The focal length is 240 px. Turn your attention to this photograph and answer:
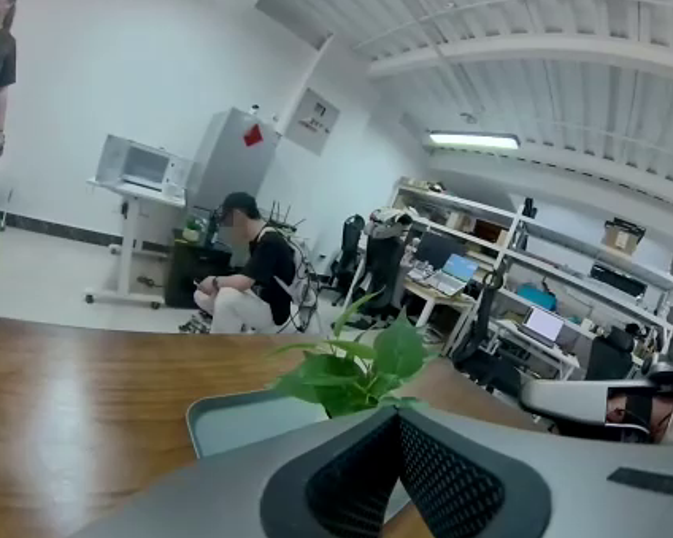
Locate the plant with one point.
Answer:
(357,367)

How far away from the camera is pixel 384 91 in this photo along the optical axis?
2907 mm

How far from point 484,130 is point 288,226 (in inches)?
118.19

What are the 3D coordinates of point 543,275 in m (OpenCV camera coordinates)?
(2.468, 0.041, 2.206)

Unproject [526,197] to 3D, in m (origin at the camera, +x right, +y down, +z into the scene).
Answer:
(2.882, -1.203, 2.935)

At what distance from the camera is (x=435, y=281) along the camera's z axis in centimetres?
217.5

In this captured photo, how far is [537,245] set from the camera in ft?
8.840

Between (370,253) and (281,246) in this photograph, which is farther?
(370,253)

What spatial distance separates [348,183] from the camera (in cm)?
319.9

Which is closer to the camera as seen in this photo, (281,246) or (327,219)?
(281,246)

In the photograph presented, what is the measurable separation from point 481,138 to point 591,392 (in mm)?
3044

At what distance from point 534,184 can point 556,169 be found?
1.358ft

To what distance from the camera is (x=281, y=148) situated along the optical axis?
2522 millimetres

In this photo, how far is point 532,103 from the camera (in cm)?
173.9

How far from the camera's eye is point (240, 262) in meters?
1.963

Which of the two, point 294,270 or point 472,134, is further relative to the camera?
point 472,134

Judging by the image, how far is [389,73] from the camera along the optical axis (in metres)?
2.378

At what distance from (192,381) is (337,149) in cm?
304.7
